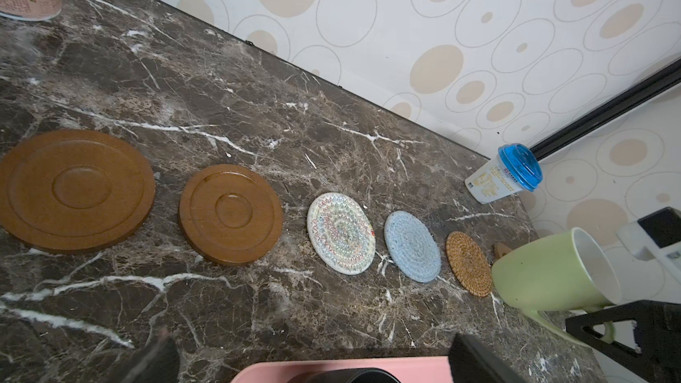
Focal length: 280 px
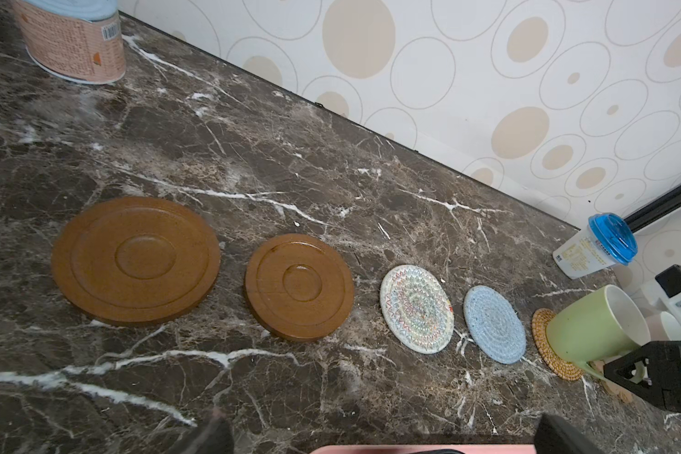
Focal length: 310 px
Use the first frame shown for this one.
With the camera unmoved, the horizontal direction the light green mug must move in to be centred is left.
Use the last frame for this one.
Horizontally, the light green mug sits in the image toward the right.
